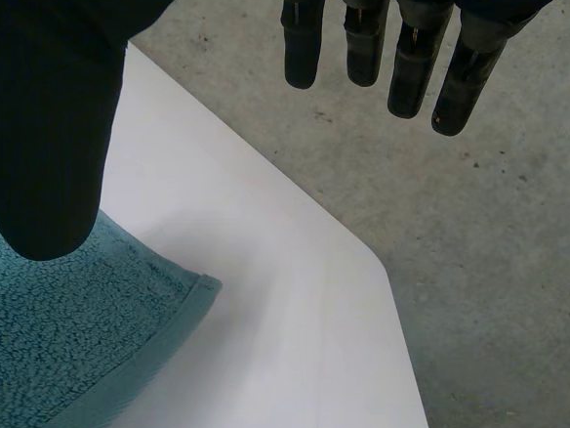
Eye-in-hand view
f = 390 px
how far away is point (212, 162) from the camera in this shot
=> 0.435 m
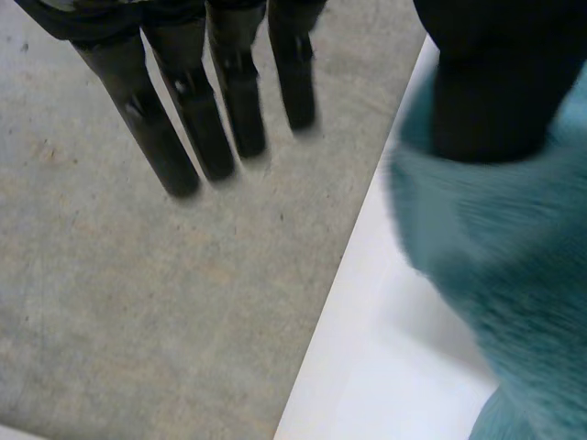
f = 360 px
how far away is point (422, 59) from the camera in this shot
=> 0.522 m
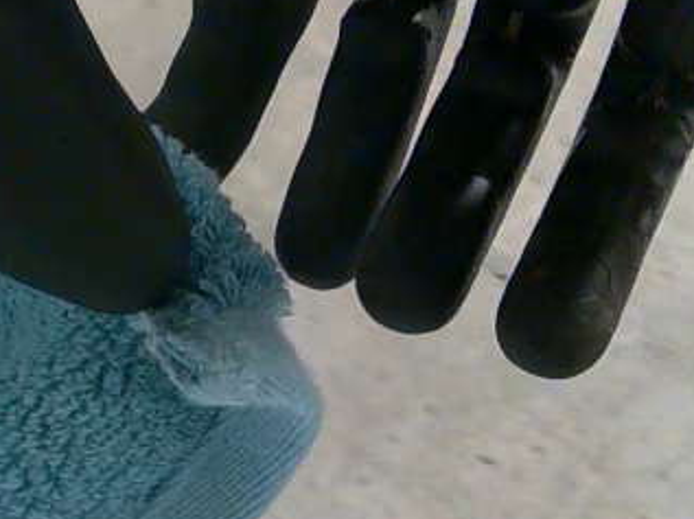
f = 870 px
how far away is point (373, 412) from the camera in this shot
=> 0.676 m
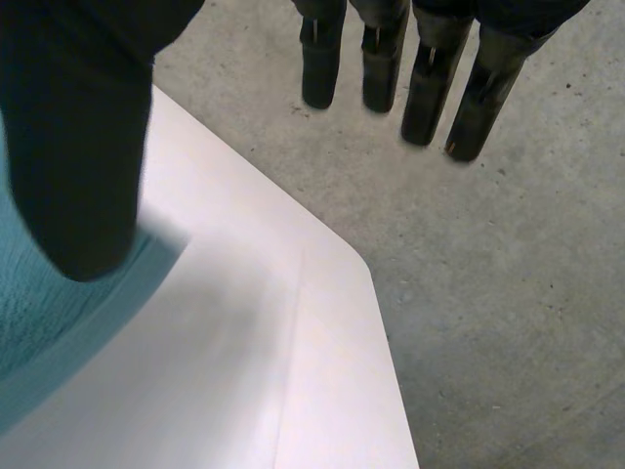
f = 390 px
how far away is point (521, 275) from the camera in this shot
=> 0.641 m
